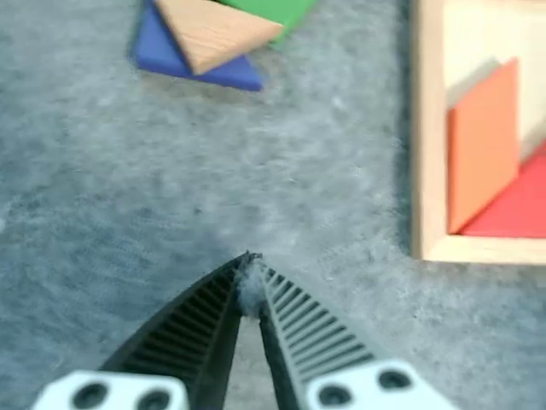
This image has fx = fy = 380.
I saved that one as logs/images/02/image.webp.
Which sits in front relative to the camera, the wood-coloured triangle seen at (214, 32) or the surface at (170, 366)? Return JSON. {"value": "surface at (170, 366)"}
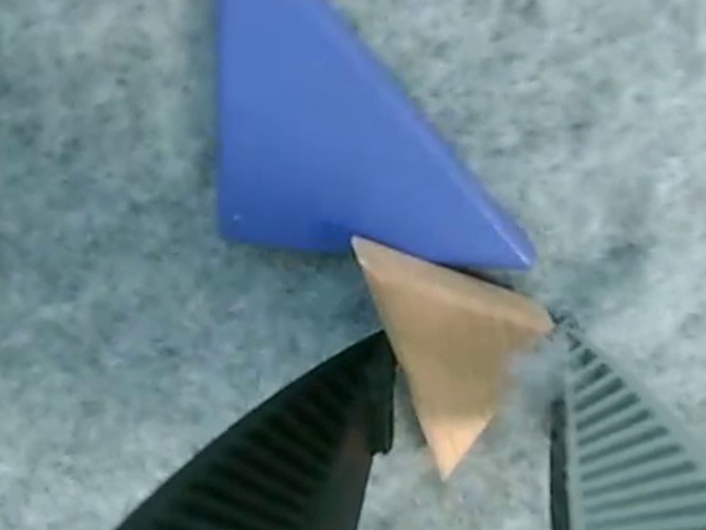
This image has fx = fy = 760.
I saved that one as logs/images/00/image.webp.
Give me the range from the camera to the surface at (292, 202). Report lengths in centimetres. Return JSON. {"value_cm": 11.5}
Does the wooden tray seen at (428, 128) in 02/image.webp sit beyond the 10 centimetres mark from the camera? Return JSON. {"value": true}
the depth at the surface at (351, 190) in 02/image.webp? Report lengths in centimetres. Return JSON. {"value_cm": 14.6}
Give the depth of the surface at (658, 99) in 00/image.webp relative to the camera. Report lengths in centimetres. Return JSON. {"value_cm": 10.5}
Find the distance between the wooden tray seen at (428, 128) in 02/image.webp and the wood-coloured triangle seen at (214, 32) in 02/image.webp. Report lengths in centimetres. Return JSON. {"value_cm": 8.6}
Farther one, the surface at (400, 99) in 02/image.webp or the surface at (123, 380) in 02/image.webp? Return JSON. {"value": "surface at (400, 99) in 02/image.webp"}
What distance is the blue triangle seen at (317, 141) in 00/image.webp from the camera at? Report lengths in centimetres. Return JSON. {"value_cm": 11.0}
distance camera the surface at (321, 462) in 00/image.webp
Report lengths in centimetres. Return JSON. {"value_cm": 10.2}
